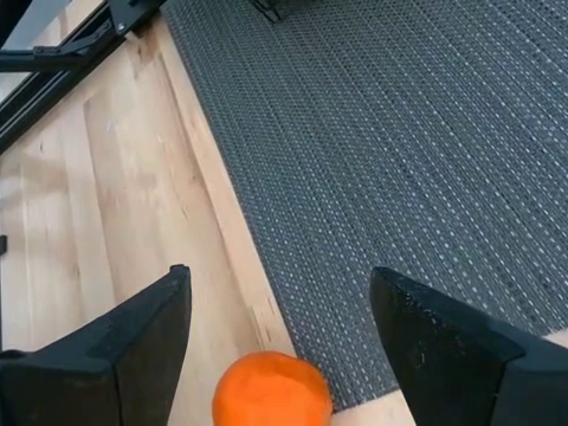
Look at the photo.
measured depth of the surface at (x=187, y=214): 36.3 cm
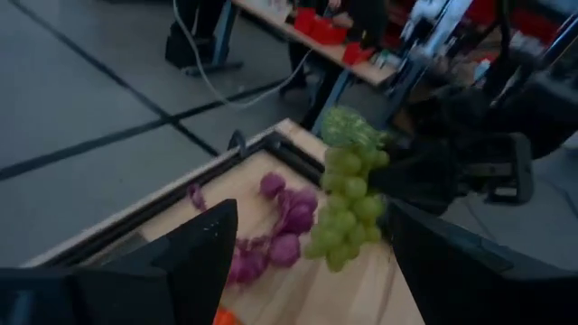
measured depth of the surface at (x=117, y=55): 247.9 cm
